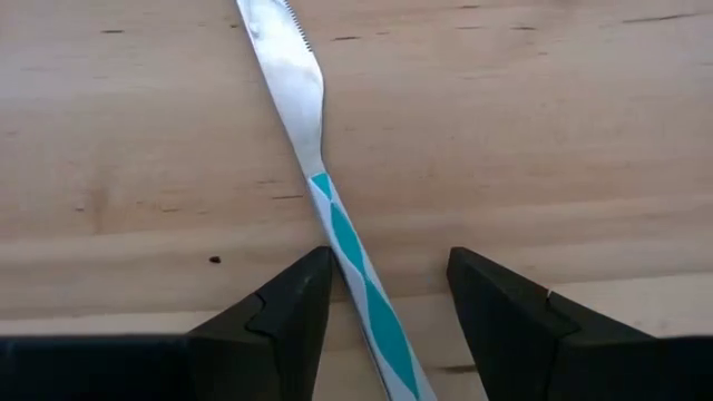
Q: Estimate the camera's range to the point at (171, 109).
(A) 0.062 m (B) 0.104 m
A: (B) 0.104 m
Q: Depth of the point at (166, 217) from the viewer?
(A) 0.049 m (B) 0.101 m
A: (B) 0.101 m
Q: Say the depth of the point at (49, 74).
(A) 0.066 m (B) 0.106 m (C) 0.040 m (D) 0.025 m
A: (B) 0.106 m
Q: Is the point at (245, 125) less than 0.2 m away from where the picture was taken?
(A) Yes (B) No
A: (A) Yes
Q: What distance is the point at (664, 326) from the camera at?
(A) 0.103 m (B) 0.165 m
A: (A) 0.103 m
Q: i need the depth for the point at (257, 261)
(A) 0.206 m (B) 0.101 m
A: (B) 0.101 m
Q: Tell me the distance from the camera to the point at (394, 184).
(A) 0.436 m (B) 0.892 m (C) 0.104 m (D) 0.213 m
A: (C) 0.104 m
